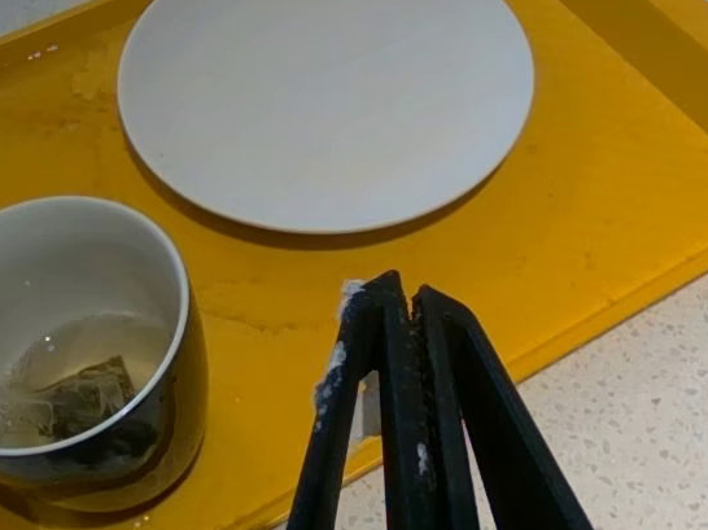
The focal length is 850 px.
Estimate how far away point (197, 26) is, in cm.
43.5
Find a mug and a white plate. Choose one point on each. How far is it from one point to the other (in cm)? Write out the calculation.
Mug: at (66, 261), depth: about 29.3 cm
White plate: at (326, 73), depth: about 42.8 cm
Gap in the image plane: about 13.9 cm
Depth gap = 42.8 - 29.3 = 13.5 cm
Straight-line distance = sqrt(gap in the image plane^2 + depth gap^2) = sqrt(13.9^2 + 13.5^2) = 19.4 cm
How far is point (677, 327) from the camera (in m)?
0.364
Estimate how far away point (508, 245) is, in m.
0.385
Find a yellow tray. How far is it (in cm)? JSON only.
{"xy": [649, 179], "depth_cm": 40.4}
